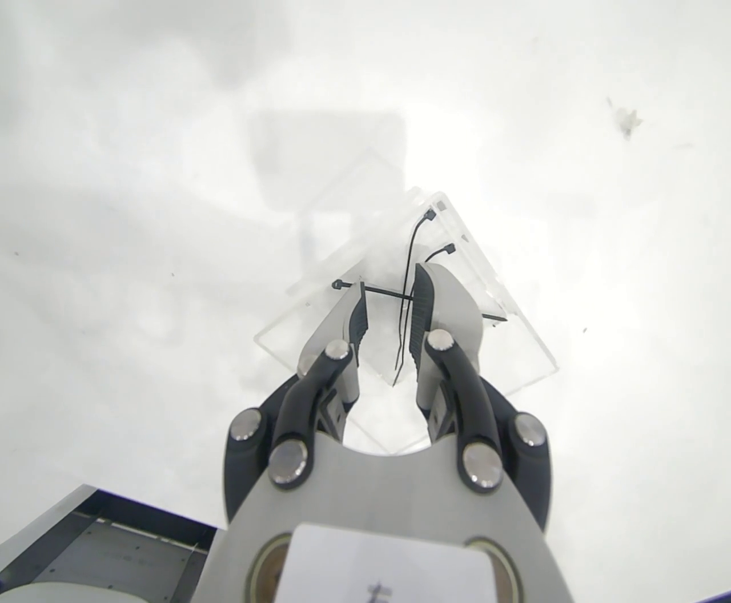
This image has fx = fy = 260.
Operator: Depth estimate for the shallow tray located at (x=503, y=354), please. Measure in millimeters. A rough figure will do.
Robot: Roughly 159 millimetres from the viewpoint.
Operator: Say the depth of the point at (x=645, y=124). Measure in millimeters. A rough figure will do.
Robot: The depth is 111 millimetres.
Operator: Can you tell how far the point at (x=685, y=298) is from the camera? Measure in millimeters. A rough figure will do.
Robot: Roughly 144 millimetres from the viewpoint.
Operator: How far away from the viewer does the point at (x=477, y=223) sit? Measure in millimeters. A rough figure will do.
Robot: It's roughly 127 millimetres from the lens.
